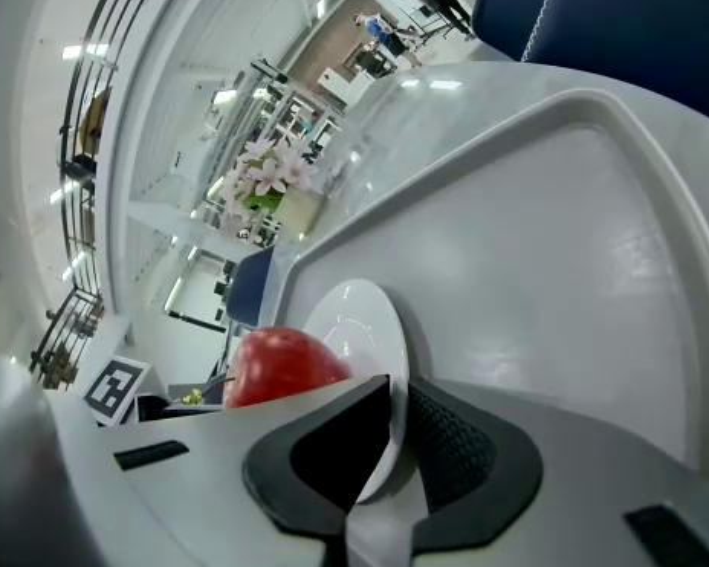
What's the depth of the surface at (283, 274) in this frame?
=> 54.3 centimetres.
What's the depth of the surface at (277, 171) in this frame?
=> 38.6 centimetres.
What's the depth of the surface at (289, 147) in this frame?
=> 40.1 centimetres.
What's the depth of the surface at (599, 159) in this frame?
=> 5.9 centimetres.
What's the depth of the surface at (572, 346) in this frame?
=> 6.0 centimetres.
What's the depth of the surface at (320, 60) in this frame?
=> 467.6 centimetres.
